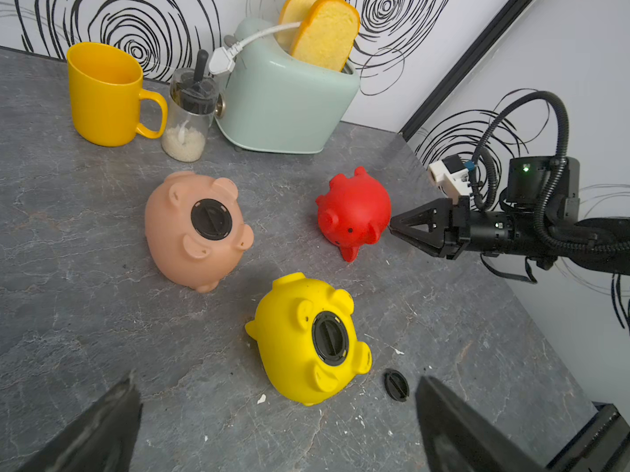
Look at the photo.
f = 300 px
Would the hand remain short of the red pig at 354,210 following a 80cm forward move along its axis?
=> no
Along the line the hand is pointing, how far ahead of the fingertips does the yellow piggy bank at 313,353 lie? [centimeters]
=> 12
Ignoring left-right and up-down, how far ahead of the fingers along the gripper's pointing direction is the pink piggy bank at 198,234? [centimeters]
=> 19
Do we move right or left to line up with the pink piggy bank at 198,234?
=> left
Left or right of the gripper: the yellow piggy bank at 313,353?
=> right
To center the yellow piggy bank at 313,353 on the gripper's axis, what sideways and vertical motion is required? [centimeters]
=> 3 to the right and 13 down
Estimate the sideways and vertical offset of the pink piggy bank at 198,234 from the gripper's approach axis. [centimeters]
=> 8 to the left and 5 down
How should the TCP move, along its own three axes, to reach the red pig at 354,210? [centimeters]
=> 11 to the right, 10 down and 33 forward
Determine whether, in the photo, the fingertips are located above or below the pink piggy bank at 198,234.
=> below
